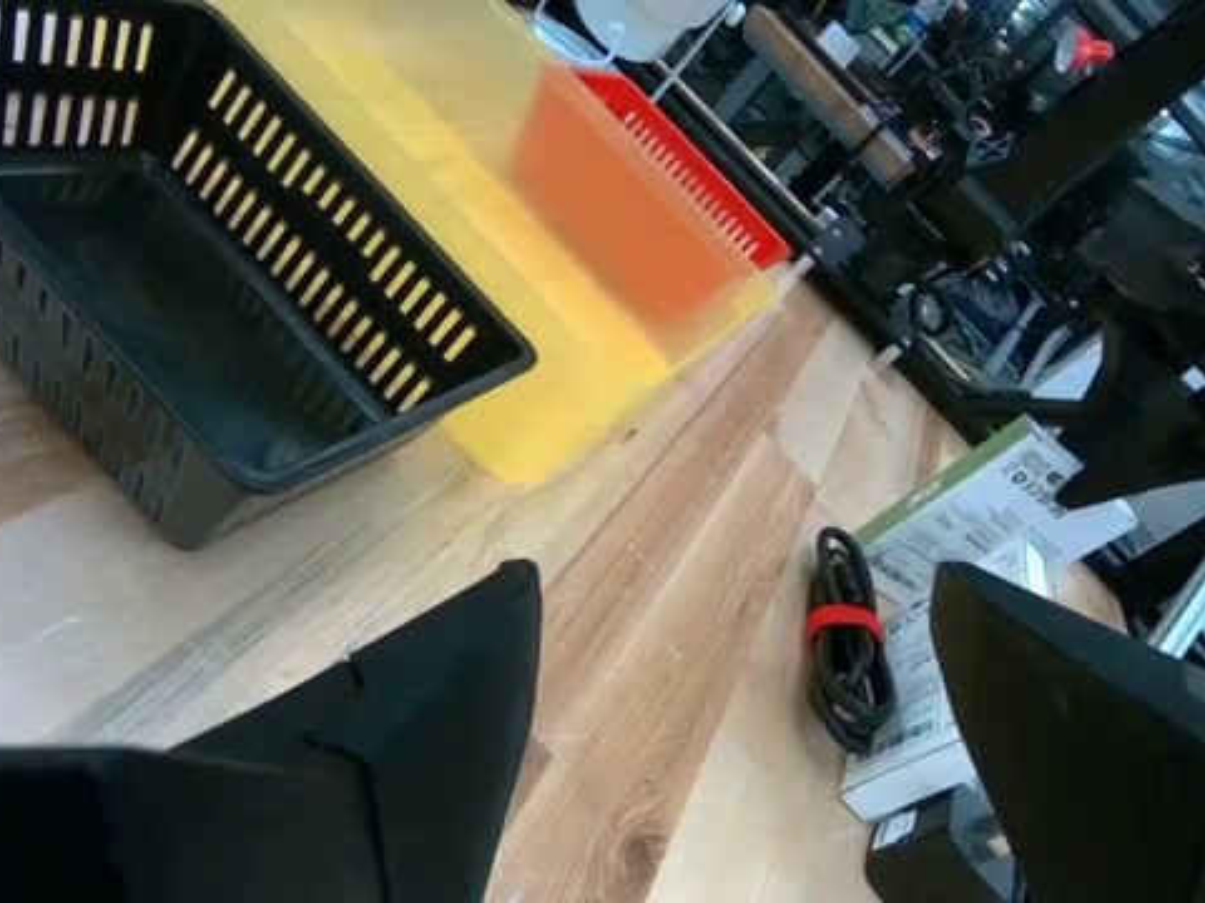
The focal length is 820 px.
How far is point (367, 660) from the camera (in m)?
0.075
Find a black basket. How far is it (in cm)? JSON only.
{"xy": [166, 327], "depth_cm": 24.1}
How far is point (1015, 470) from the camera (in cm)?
37.4
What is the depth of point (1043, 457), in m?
0.366
